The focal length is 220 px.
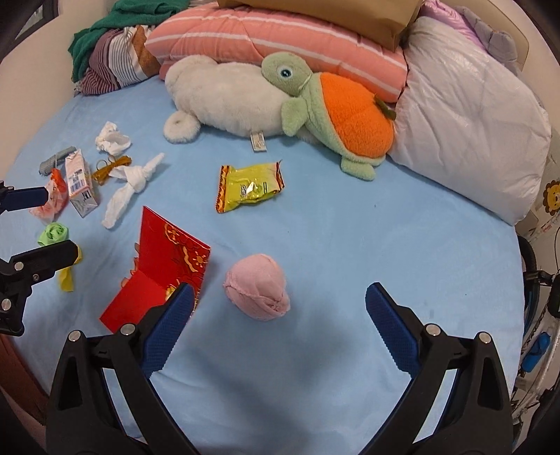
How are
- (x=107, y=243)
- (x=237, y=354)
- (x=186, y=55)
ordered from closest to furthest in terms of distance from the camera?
(x=237, y=354), (x=107, y=243), (x=186, y=55)

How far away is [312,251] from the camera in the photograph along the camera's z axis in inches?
9.66

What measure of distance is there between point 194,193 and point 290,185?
12.9 centimetres

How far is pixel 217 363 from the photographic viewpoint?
177mm

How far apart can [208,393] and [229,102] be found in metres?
0.368

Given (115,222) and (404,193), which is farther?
(404,193)

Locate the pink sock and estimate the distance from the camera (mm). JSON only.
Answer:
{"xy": [258, 291], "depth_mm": 164}

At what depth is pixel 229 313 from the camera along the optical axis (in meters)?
0.203

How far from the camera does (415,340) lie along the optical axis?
0.062 meters

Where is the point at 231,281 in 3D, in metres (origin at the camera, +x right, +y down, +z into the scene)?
(-0.041, 0.048, 0.175)

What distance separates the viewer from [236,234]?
0.246 meters

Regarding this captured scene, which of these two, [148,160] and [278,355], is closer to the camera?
[278,355]

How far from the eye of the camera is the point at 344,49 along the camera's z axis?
256mm

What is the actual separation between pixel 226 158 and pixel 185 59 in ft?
0.821

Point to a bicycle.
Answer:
(539, 314)

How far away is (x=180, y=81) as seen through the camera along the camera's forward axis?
291 millimetres

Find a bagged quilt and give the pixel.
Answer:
(468, 121)

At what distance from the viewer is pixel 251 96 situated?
27.5 centimetres

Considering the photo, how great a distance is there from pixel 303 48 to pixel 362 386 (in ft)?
1.600

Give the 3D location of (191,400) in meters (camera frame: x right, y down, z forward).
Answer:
(-0.090, 0.179, 0.152)
